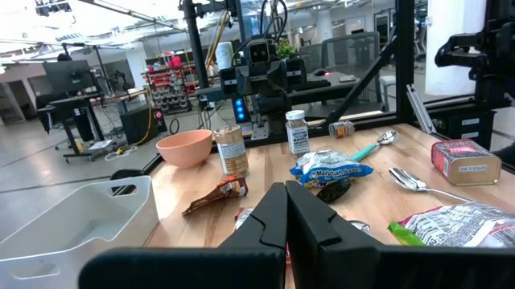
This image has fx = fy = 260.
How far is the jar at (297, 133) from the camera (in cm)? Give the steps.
Physical span ≈ 5.0 cm
Opposite edges: (287, 135), (308, 131)
Span in the image = √((308 - 287)² + (135 - 131)²) = 21 px
Depth = focal length · physical span / span in the image = 260 · 5.0 / 21 = 61.9 cm
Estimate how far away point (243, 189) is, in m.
0.488
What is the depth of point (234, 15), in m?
1.178
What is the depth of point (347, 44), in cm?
230.2
